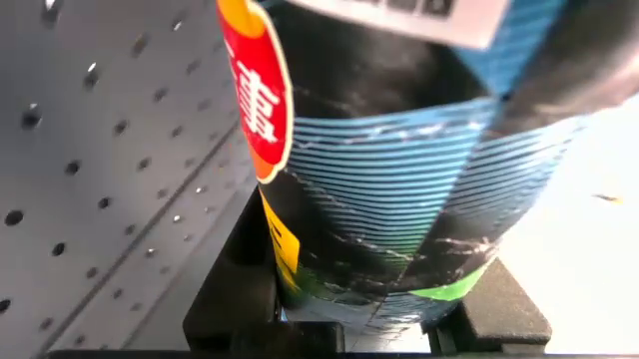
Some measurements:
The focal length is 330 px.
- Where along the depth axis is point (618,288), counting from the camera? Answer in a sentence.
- Its depth is about 210mm.
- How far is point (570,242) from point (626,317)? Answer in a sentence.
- I'd say 52mm.
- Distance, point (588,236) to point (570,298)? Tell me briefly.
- roughly 59mm
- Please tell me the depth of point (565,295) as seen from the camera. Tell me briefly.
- Close to 203mm.
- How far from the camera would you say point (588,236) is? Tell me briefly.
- Looks like 233mm.
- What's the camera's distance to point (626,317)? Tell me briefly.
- Looks like 199mm.
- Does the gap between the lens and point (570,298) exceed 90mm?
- Yes
